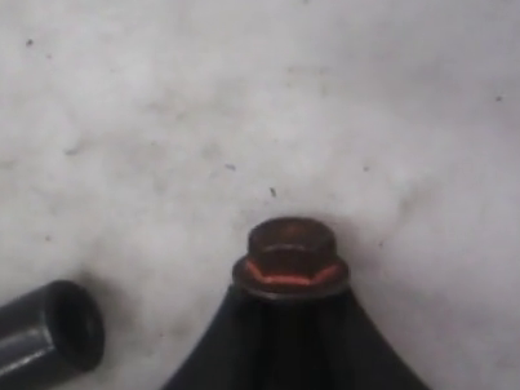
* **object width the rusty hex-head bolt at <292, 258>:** 1.7 centimetres
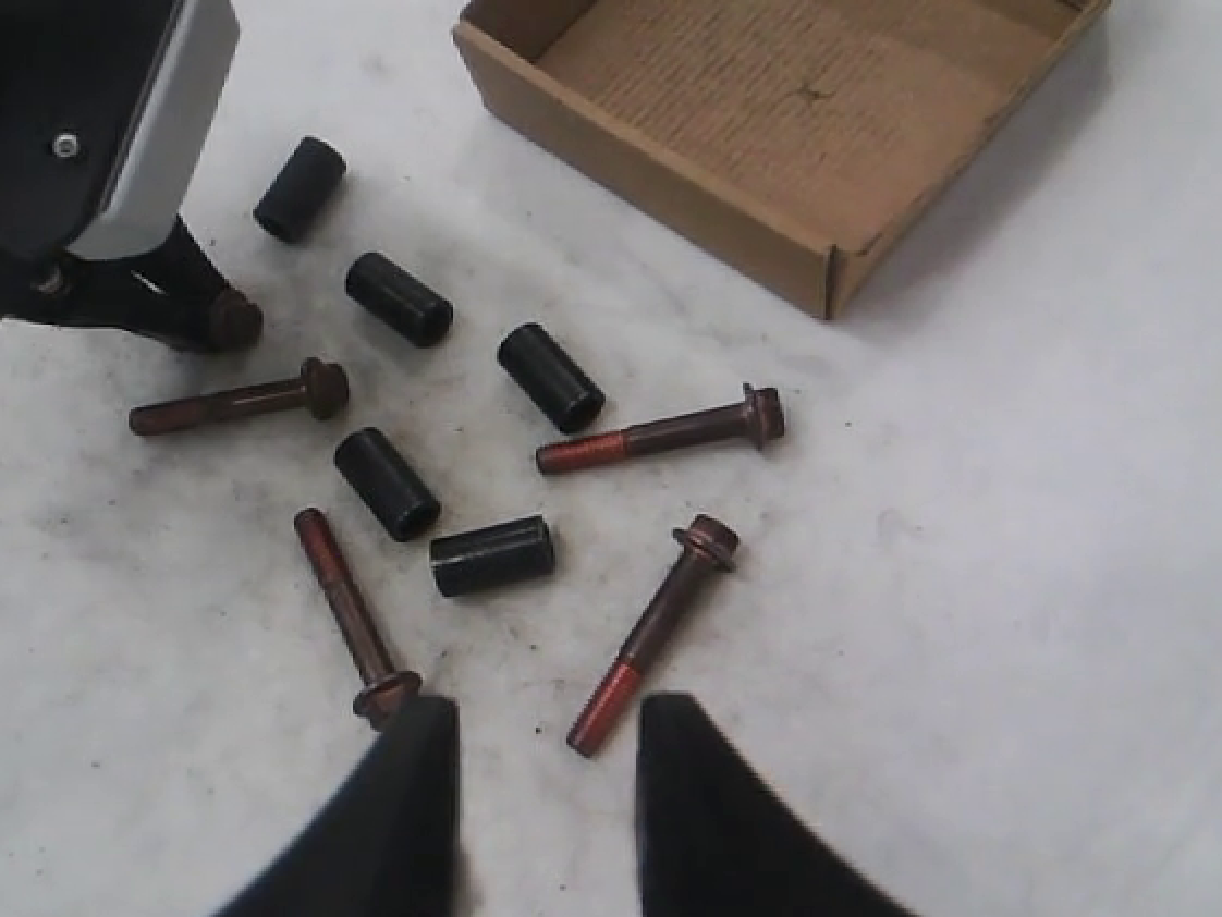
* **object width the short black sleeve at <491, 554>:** 1.7 centimetres
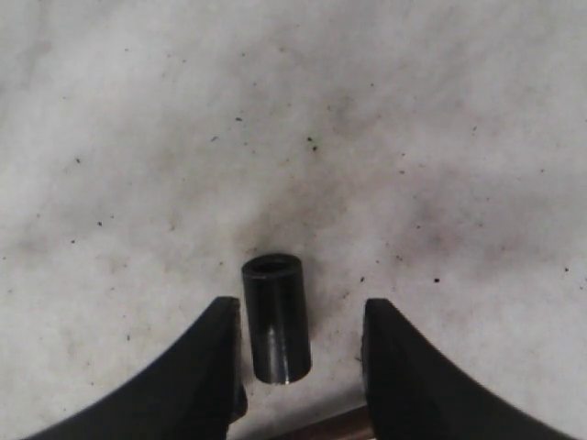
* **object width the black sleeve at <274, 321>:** 1.8 centimetres
